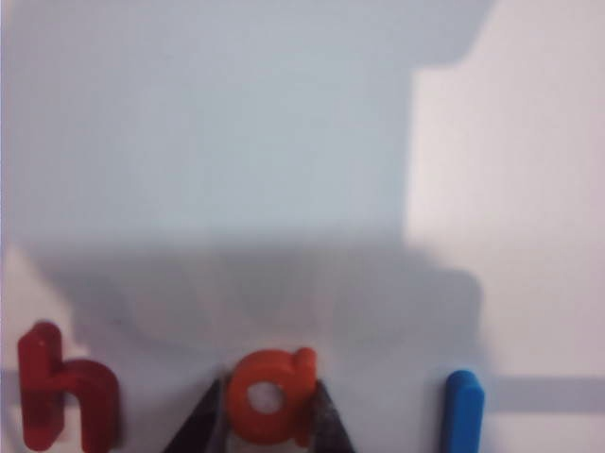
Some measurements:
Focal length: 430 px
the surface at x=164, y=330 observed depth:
0.10 m
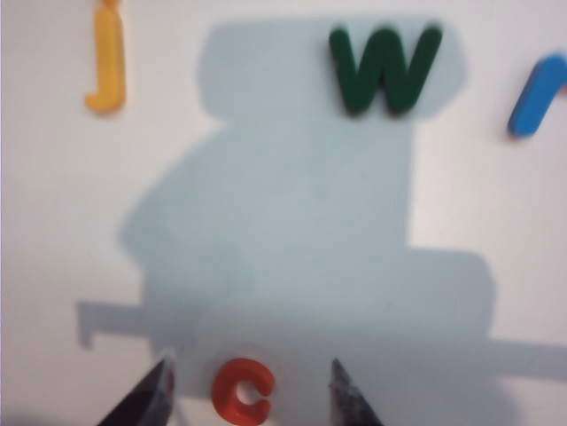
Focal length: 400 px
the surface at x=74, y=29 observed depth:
0.14 m
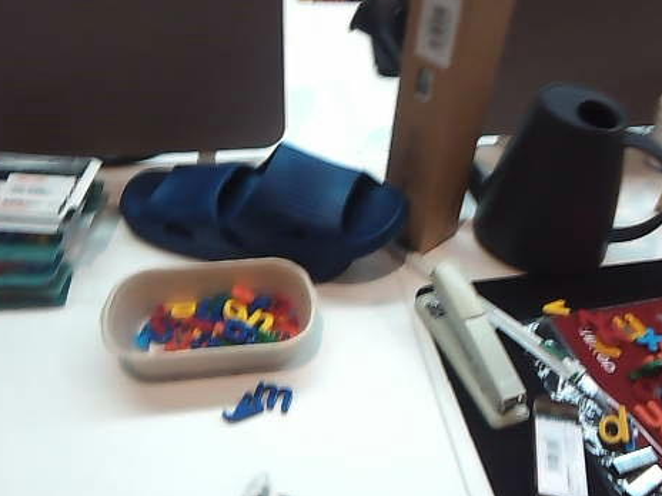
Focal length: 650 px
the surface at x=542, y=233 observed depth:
0.68 m
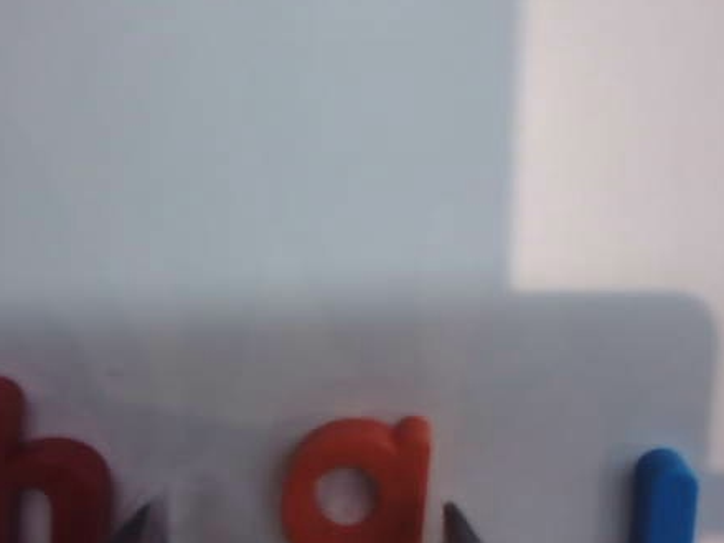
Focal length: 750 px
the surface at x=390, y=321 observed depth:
0.11 m
